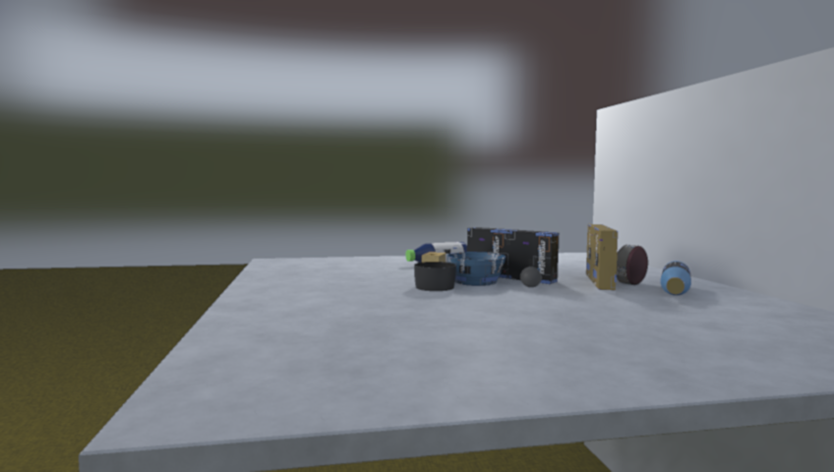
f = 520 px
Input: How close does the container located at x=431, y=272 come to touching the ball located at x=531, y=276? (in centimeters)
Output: 13.4 centimeters
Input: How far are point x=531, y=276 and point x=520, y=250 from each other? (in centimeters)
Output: 10.8 centimeters
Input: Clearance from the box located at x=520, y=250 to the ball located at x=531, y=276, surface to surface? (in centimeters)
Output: 3.5 centimeters
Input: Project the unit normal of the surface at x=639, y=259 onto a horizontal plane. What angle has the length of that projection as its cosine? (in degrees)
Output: 0°
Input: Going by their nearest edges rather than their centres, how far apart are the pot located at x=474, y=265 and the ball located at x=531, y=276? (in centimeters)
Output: 4.4 centimeters
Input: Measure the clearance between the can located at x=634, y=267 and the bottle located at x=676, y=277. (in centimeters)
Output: 2.8 centimeters
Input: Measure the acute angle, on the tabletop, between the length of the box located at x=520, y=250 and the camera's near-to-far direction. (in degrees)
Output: 51°
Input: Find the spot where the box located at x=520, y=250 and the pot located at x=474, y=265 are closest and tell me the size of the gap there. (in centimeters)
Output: 1.8 centimeters
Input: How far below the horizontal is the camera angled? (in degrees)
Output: 6°
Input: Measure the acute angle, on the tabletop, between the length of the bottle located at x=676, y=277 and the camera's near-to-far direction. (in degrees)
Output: 27°
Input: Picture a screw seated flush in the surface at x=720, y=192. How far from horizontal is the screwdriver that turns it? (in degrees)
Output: 0°
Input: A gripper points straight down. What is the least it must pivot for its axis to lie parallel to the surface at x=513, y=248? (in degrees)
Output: 0°
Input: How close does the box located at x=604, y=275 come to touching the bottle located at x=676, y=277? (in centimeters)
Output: 8.0 centimeters
